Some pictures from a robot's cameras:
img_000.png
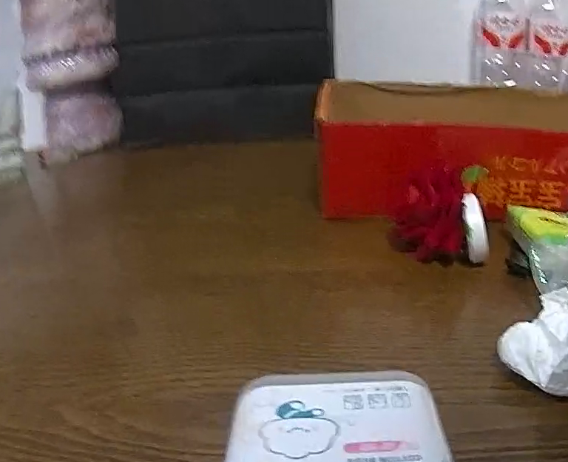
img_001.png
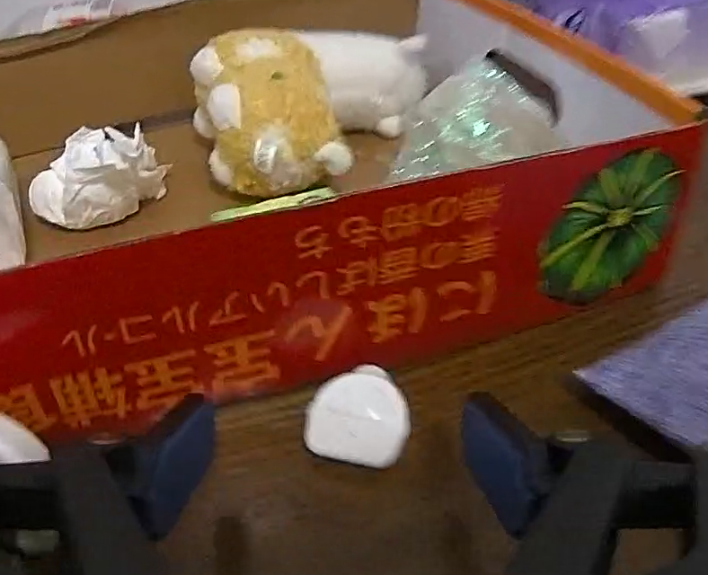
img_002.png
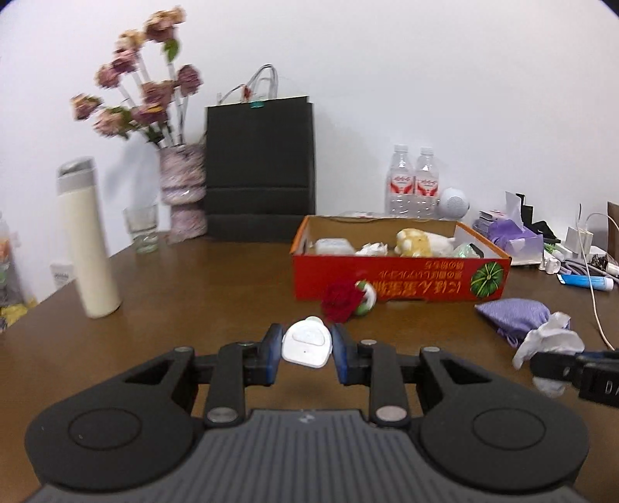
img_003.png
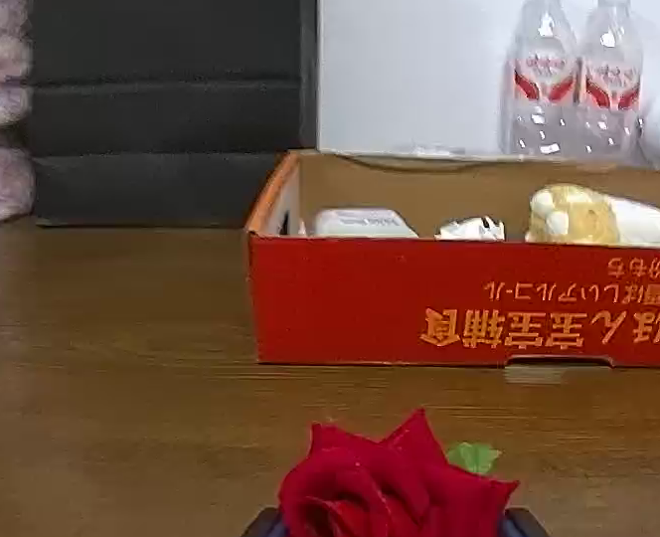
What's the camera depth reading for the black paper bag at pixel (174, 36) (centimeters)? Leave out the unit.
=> 59.7
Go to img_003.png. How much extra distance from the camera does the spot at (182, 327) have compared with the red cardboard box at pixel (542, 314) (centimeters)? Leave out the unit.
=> 7.0
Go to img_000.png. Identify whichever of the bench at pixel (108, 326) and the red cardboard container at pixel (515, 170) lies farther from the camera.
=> red cardboard container
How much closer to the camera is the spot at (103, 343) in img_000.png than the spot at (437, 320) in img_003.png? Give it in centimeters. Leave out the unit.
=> 10.6
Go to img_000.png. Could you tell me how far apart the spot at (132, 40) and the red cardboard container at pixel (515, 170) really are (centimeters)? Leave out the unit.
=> 46.8
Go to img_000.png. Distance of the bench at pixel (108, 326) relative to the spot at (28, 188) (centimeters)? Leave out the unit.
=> 35.4
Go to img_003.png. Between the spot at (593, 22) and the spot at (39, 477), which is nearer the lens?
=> spot at (39, 477)
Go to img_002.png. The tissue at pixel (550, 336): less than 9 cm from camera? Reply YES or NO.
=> NO
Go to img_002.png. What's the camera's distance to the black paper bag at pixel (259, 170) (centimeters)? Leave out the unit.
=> 61.1
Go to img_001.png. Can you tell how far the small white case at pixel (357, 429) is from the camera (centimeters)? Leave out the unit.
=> 17.9
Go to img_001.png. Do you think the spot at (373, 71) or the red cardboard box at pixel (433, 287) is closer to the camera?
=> red cardboard box at pixel (433, 287)
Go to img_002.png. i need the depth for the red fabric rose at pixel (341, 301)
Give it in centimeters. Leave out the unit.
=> 34.2
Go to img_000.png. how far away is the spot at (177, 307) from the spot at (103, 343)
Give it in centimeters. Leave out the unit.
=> 4.6
